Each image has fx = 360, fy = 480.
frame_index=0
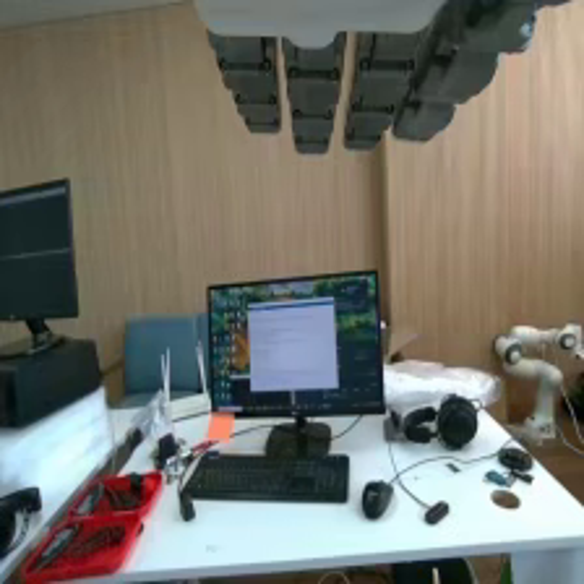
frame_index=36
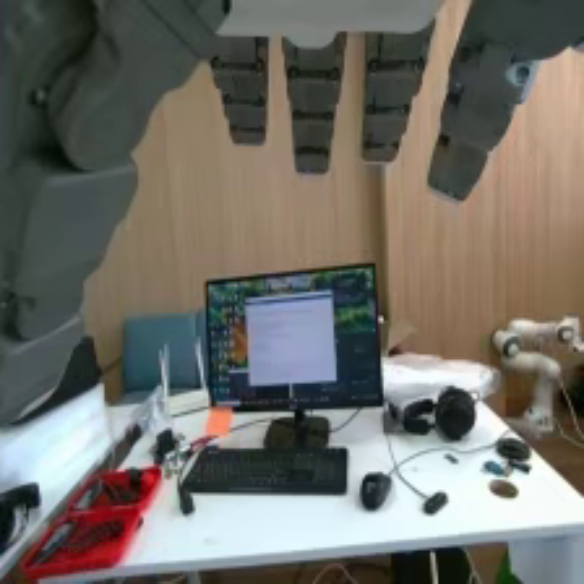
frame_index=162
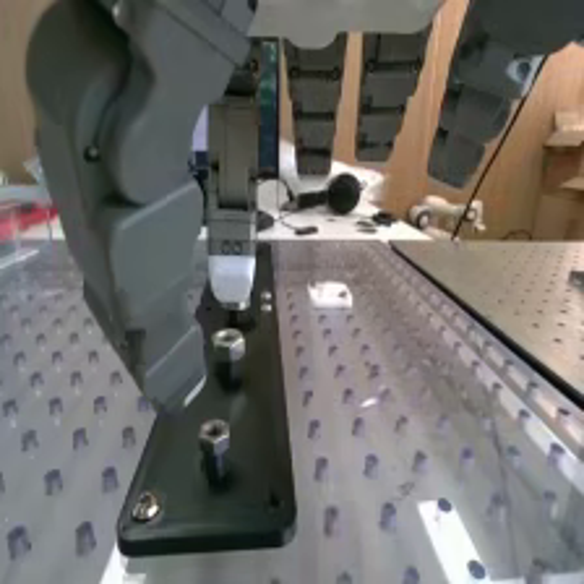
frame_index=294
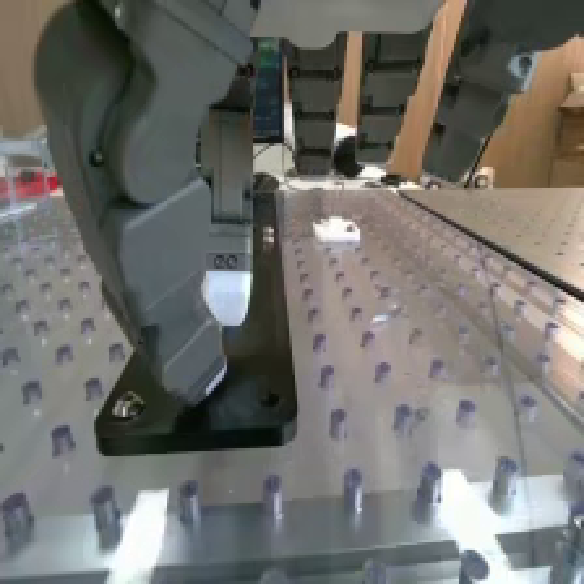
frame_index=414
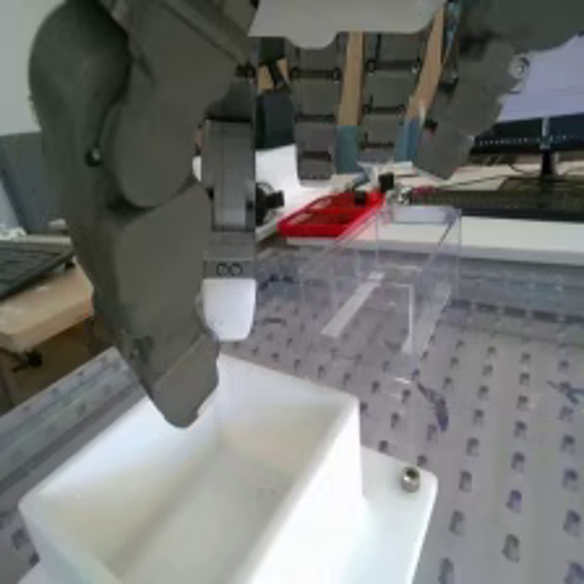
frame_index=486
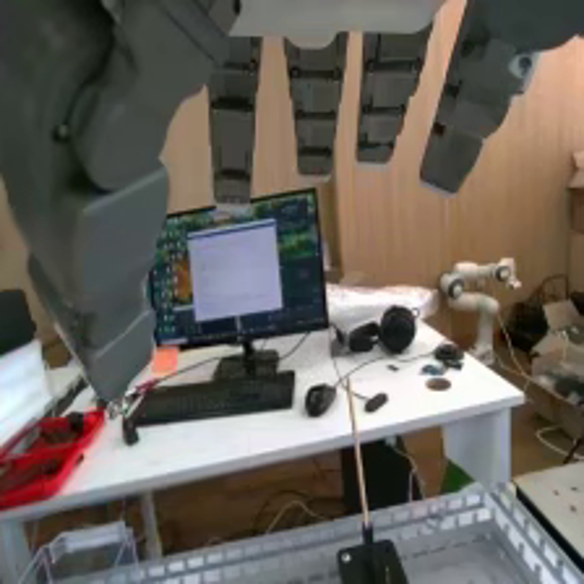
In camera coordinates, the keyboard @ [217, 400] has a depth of 0.96 m.
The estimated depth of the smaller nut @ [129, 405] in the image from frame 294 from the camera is 0.13 m.
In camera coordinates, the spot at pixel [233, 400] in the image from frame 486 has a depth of 0.95 m.
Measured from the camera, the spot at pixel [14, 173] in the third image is 2.53 m away.
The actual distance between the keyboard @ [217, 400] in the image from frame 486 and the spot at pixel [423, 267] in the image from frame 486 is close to 2.15 m.
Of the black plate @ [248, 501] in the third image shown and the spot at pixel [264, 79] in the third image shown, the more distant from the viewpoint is the spot at pixel [264, 79] in the third image shown.
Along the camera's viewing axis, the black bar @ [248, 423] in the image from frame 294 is 0.12 m out.
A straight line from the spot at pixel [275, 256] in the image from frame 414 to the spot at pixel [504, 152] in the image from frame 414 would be 0.74 m long.
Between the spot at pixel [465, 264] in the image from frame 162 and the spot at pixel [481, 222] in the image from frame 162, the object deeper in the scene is the spot at pixel [481, 222] in the image from frame 162.
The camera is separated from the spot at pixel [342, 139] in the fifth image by 2.76 m.
